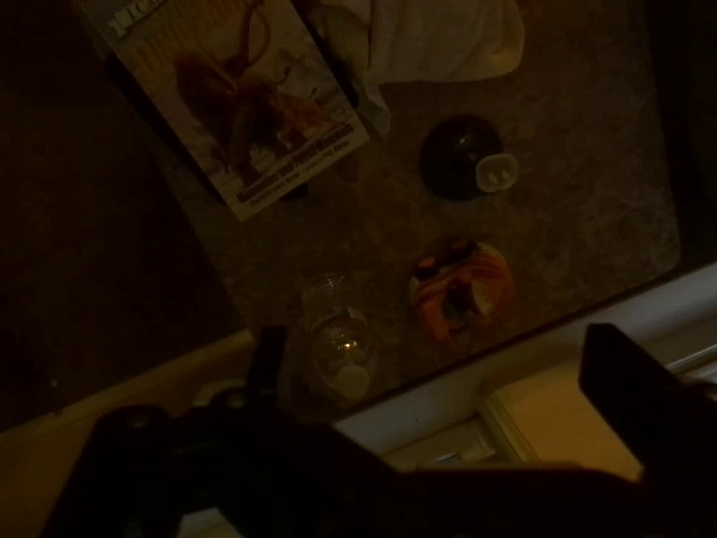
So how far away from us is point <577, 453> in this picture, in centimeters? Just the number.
63.0

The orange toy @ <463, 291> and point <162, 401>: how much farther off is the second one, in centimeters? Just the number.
50.7

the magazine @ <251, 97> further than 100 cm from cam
No

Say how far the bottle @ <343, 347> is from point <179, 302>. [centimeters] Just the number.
78.5

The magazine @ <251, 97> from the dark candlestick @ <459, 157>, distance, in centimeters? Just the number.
22.9

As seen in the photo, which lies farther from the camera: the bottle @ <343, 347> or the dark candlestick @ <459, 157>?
dark candlestick

